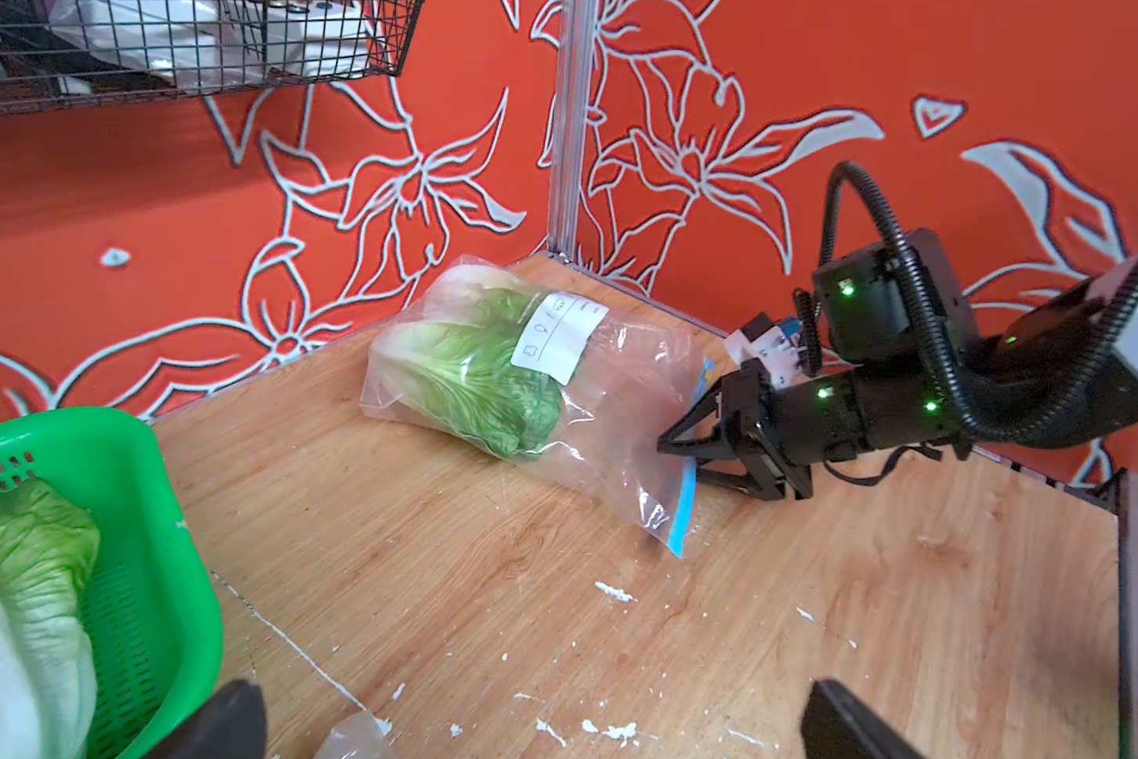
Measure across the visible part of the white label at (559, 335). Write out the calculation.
True size ≈ 5.4 cm
Endpoints: (530, 319), (583, 349)
Apparent size = √((583 − 530)² + (349 − 319)²) = 61 px
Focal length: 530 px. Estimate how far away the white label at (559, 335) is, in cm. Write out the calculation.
Distance = focal length × true size ÷ apparent size = 530 × 5.4 ÷ 61 = 46.9 cm
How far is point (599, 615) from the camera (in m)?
0.376
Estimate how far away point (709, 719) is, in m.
0.327
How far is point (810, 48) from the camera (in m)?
0.558
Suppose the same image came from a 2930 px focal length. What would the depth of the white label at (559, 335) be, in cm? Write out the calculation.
Distance = focal length × true size ÷ apparent size = 2930 × 5.4 ÷ 61 = 259.4 cm
